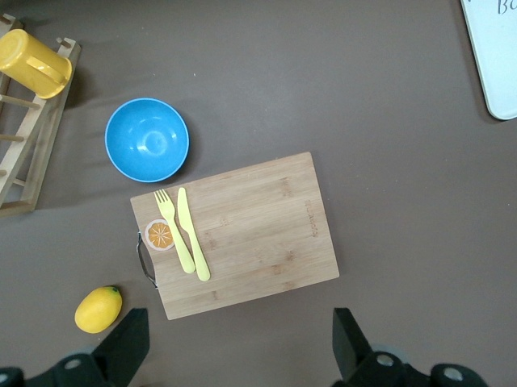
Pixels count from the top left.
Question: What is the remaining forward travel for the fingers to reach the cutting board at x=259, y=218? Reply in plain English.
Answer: Counting only the direction the gripper points, the cutting board at x=259, y=218 is ahead of the jaw tips by 15.6 inches.

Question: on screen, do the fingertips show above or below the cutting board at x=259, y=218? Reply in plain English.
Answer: The fingertips appear below the cutting board at x=259, y=218 in the photo.

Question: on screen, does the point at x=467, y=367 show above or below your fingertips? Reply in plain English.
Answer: The point at x=467, y=367 appears below the fingertips in the photo.

